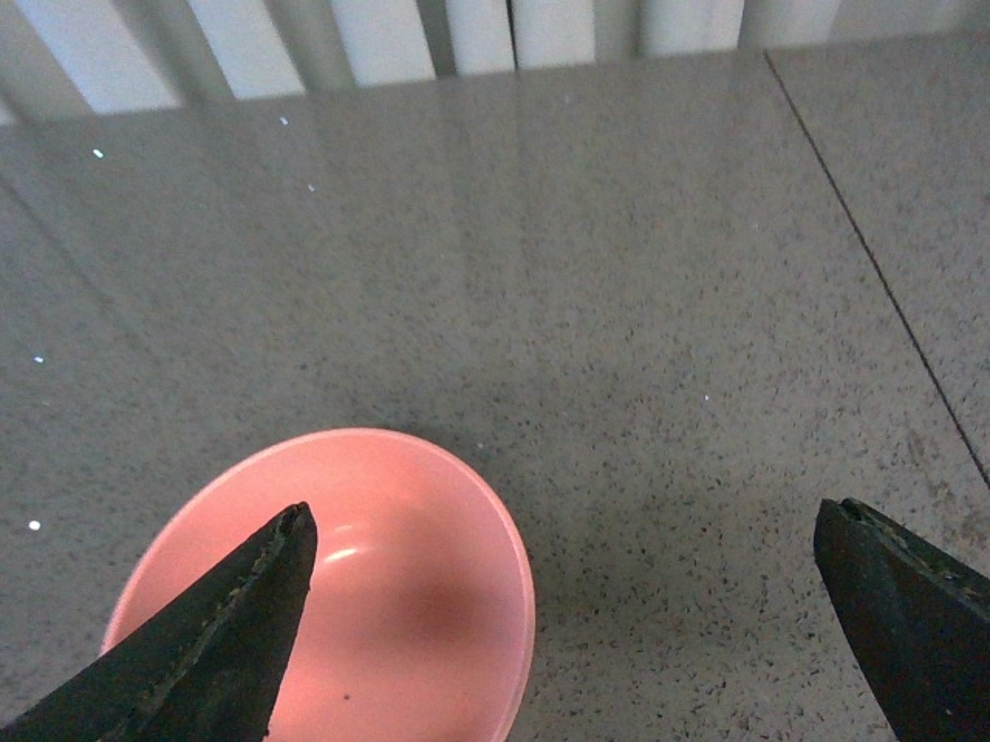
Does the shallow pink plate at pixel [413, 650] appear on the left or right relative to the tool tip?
Left.

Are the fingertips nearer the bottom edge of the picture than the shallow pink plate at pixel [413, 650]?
No.

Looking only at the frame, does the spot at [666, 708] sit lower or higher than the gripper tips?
Lower.

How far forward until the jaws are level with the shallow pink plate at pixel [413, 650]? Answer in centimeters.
About 7.8 cm.

